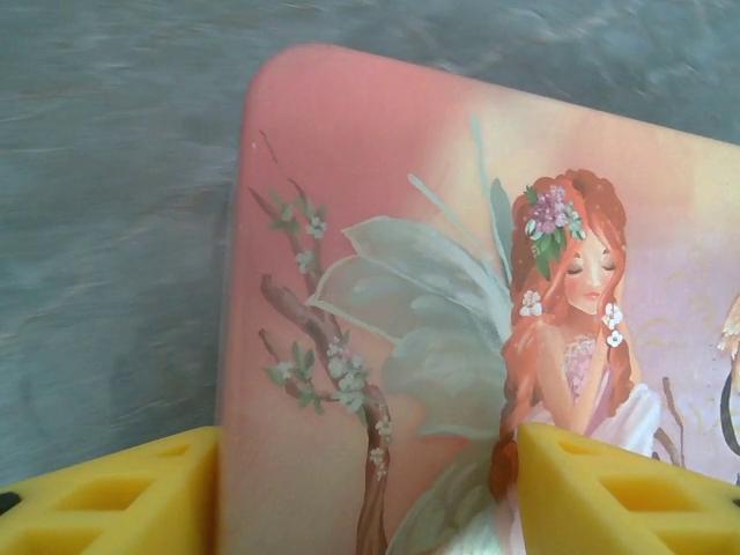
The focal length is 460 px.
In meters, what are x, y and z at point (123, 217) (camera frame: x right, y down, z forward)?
(-0.077, -0.019, 0.144)

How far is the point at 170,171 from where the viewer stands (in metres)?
0.150

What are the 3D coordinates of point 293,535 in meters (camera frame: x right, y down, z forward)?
(-0.012, 0.042, 0.074)

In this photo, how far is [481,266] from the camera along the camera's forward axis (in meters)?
0.091

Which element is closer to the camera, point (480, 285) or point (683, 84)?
point (480, 285)

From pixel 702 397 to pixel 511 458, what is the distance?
0.059 m

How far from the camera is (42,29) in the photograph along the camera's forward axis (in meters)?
0.139

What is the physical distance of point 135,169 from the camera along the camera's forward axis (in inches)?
5.75

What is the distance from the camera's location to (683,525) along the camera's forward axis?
0.189 feet

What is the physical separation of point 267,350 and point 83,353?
95 millimetres

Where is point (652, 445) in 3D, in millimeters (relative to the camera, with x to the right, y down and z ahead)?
(67, 39, 105)

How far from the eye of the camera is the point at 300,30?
0.549ft

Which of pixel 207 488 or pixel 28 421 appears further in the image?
pixel 28 421

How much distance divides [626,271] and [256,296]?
0.084m

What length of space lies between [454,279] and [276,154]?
40 millimetres

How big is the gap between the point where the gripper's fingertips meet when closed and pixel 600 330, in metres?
0.058

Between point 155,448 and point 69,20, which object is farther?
point 69,20

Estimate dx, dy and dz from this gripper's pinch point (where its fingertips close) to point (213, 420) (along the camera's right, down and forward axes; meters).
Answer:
(-0.052, 0.013, 0.058)

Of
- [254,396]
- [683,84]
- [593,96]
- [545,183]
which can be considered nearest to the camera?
[254,396]

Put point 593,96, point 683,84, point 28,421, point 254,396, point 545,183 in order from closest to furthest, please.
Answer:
point 254,396 < point 545,183 < point 28,421 < point 593,96 < point 683,84

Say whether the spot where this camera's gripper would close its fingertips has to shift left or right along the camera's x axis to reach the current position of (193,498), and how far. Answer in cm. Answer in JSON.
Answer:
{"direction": "left", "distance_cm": 2.8}

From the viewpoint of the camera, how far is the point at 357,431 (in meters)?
0.079

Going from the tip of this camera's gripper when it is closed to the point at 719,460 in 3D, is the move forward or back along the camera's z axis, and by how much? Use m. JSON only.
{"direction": "forward", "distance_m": 0.018}

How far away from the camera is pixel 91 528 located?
58 millimetres

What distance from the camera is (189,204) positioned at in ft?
0.497

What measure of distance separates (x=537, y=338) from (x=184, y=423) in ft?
0.375

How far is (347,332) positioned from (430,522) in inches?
1.50
